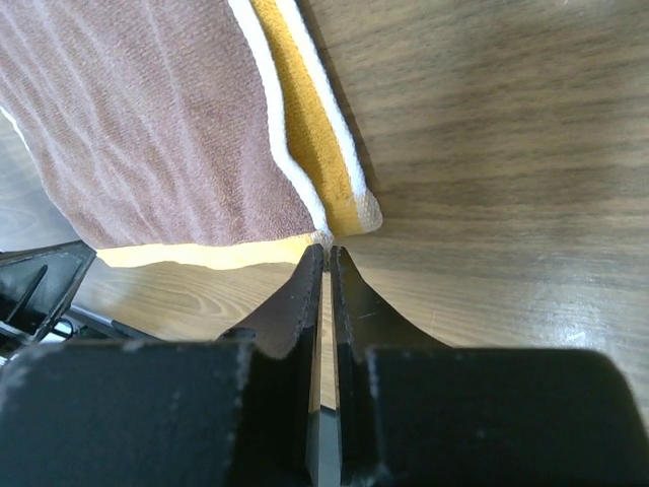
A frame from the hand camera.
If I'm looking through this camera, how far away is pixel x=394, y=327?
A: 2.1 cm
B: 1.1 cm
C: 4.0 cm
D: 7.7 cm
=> D
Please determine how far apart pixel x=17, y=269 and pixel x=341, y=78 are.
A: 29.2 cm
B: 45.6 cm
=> A
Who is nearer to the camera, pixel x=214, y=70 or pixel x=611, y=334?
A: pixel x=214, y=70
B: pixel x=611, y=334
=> B
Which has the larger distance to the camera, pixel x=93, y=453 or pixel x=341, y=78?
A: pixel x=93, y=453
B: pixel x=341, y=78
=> B
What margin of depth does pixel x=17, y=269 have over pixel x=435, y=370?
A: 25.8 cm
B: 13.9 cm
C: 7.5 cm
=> A
